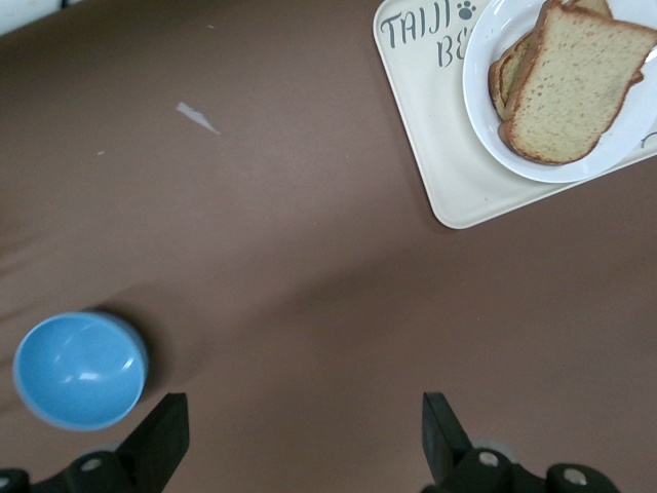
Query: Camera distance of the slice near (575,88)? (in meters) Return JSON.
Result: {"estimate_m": 0.396}
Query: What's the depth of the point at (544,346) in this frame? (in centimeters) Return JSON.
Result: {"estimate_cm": 49.9}
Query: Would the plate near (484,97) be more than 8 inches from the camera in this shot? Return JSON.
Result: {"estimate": true}
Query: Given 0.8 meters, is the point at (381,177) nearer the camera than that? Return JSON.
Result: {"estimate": true}
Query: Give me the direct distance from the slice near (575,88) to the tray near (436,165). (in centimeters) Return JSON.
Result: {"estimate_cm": 15.3}
